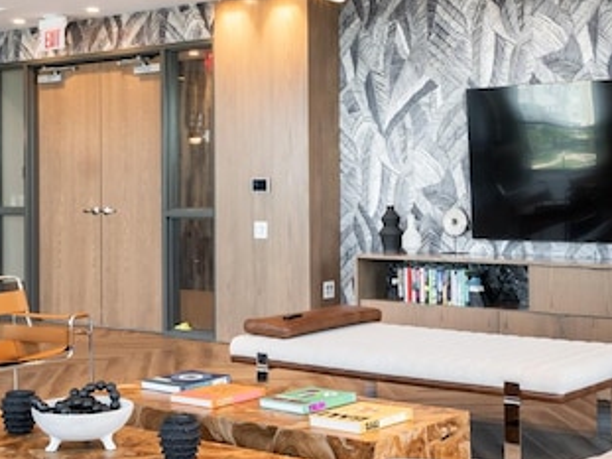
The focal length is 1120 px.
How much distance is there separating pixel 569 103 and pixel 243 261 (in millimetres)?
2830

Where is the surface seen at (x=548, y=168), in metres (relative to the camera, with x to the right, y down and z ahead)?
(1.65, -0.42, 7.73)

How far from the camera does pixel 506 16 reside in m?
7.88

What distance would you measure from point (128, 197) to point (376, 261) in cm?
257

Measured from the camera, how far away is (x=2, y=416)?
403cm

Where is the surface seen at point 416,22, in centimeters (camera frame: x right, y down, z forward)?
(82, -154, 832)

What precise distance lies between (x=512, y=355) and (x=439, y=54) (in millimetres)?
3470

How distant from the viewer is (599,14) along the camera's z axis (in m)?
7.47

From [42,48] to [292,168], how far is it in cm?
324

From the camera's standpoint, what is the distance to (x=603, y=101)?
7.45 m

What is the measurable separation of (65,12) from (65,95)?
0.97 m

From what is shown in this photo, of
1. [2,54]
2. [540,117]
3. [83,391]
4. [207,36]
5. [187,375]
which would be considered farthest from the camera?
[2,54]

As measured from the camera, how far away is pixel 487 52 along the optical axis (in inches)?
314

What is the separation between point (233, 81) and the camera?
8.87 metres

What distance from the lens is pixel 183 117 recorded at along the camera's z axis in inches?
372

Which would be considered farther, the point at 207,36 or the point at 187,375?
the point at 207,36

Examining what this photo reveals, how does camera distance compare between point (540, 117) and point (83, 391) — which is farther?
point (540, 117)

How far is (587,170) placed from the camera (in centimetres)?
755

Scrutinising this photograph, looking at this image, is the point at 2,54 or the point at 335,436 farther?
the point at 2,54

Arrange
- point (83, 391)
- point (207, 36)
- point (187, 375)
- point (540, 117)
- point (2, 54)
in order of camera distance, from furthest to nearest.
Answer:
1. point (2, 54)
2. point (207, 36)
3. point (540, 117)
4. point (187, 375)
5. point (83, 391)

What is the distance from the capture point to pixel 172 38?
370 inches

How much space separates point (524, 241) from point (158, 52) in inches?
143

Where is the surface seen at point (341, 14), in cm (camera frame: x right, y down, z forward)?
(28, -169, 877)
